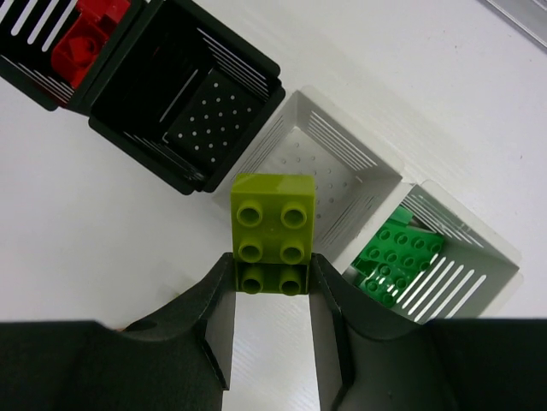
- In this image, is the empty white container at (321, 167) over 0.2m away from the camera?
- yes
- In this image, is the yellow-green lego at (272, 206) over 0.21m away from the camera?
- no
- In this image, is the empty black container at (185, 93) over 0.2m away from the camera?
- yes
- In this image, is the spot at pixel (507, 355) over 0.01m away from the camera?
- yes
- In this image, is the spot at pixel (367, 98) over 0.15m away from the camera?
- yes
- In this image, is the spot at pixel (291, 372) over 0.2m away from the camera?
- yes
